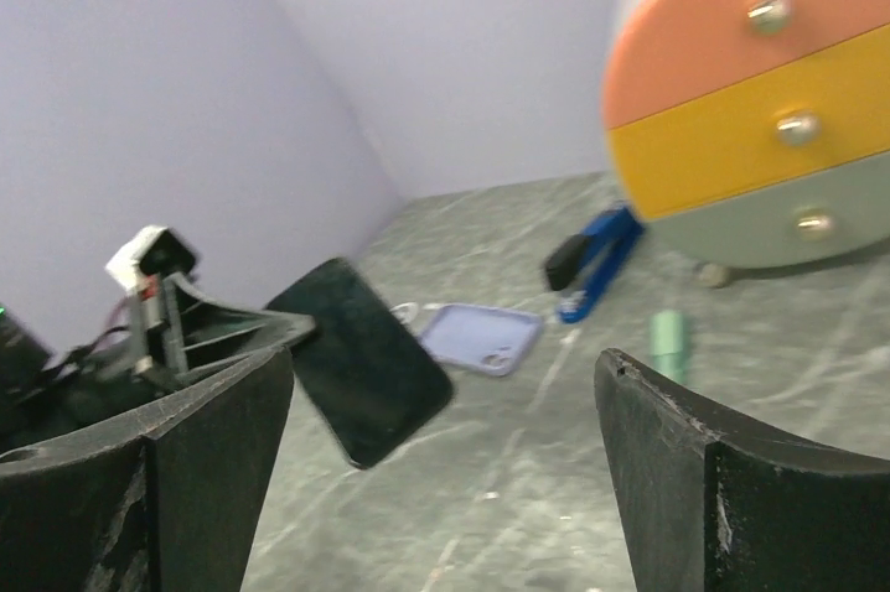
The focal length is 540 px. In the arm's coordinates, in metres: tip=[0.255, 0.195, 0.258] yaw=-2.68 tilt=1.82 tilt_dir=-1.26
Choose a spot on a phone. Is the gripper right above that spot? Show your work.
Phone: pixel (363, 357)
Going straight down, the gripper lands: below the picture
Error right in the picture ≈ -0.101 m
Error up in the picture ≈ 0.132 m
Picture right, in the arm's axes = (cos(yaw), sin(yaw)) = (cos(-2.68), sin(-2.68)) = (-0.895, -0.445)
Picture up, in the arm's axes = (-sin(yaw), cos(yaw)) = (0.445, -0.895)
Move = error right · picture right + error up · picture up = -0.101 · (-0.895, -0.445) + 0.132 · (0.445, -0.895) = (0.149, -0.073) m
Target = tip + move = (0.255, 0.195) + (0.149, -0.073) = (0.404, 0.122) m
Length of the move = √(0.149² + (-0.073)²) = 0.166 m
Lined up (within 0.02 m)? 0.166 ≥ 0.02, so no
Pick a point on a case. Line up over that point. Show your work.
Case: pixel (485, 337)
Going straight down, the gripper lands: below the picture
Error right in the picture ≈ -0.103 m
Error up in the picture ≈ 0.337 m
Picture right, in the arm's axes = (cos(yaw), sin(yaw)) = (cos(-2.68), sin(-2.68)) = (-0.895, -0.445)
Picture up, in the arm's axes = (-sin(yaw), cos(yaw)) = (0.445, -0.895)
Move = error right · picture right + error up · picture up = -0.103 · (-0.895, -0.445) + 0.337 · (0.445, -0.895) = (0.242, -0.256) m
Target = tip + move = (0.255, 0.195) + (0.242, -0.256) = (0.497, -0.061) m
Length of the move = √(0.242² + (-0.256)²) = 0.352 m
Lined up to begin with (within 0.02 m)? 0.352 ≥ 0.02, so no
